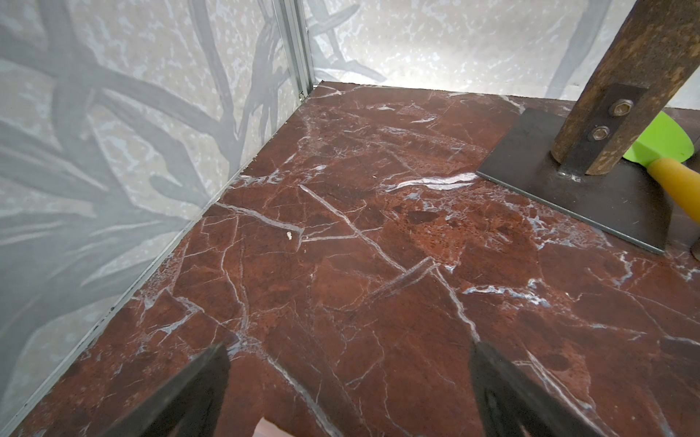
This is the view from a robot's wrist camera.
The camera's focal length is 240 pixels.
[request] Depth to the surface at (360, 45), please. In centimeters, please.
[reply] The camera sees the surface at (360, 45) at a depth of 39.2 cm.
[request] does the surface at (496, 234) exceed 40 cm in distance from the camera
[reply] No.
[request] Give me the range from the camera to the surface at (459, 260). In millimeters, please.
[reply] The estimated depth of the surface at (459, 260) from the camera is 194 mm.
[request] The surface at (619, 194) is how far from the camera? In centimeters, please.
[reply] The surface at (619, 194) lies at roughly 21.4 cm from the camera.
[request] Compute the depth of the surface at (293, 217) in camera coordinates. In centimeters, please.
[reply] From where the picture was taken, the surface at (293, 217) is about 23.7 cm away.
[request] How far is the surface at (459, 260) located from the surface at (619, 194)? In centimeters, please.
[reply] The surface at (619, 194) lies at a distance from the surface at (459, 260) of about 15.9 cm.
